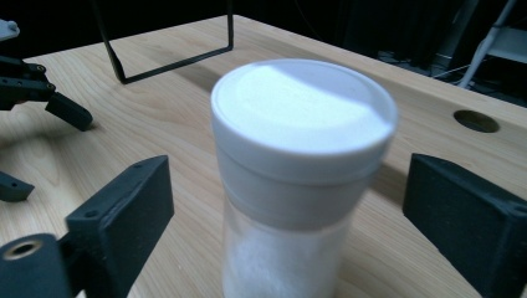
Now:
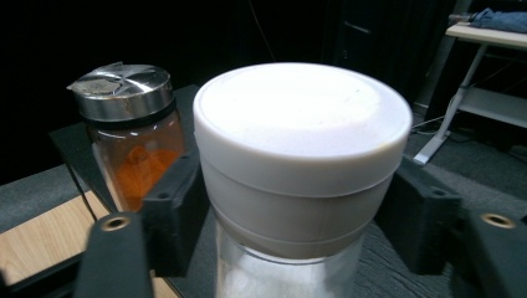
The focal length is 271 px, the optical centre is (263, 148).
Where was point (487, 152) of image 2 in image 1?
[514, 102]
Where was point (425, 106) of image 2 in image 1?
[448, 57]
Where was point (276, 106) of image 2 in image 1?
moved
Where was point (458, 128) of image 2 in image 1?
[482, 80]
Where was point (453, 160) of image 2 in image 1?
hidden
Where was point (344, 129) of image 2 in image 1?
moved
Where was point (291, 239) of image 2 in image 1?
moved
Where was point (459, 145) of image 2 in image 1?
[483, 96]
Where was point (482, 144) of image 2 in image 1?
[509, 96]
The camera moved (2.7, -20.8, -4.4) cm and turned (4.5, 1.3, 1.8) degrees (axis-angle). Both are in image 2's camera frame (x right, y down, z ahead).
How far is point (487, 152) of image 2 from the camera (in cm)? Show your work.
Same point in image 1: (514, 102)
Lens distortion: small
Corrected for the turn = (514, 102) rotated by (-4.5, -1.3, -1.8) degrees = (499, 117)
Disparity in y = 117 − 152 = -35 px
Pixels from centre = 117 − 148 = -31 px
Depth = (focal length × move down − pixels from centre × move ahead) / disparity = (271 × (-20.8) − (-31) × (-4.4)) / (-35) = (-5636.8 − 136.4) / (-35) = -5773.2 / (-35) = 164.9 cm
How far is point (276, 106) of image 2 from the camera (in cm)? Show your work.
Same point in image 1: it moved, so can't triangulate
Estimated depth ≈ 7.1 cm
